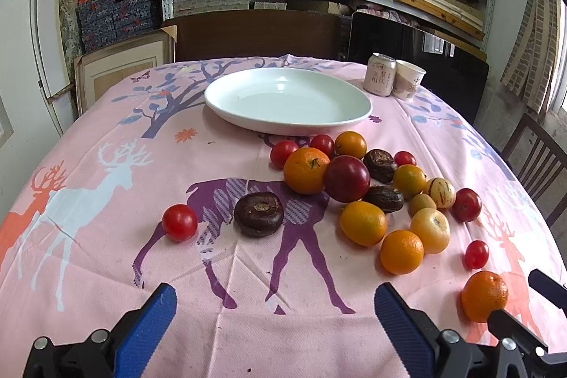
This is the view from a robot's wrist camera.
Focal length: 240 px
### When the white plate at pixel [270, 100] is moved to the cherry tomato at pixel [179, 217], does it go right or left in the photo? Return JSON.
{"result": "left"}

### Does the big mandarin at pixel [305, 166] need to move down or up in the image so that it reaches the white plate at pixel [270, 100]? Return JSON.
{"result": "up"}

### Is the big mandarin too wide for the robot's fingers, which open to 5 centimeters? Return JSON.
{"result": false}

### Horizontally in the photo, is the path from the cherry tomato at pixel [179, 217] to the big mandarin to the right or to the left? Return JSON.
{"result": "right"}

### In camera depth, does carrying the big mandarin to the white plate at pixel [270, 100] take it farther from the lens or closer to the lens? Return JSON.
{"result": "farther"}

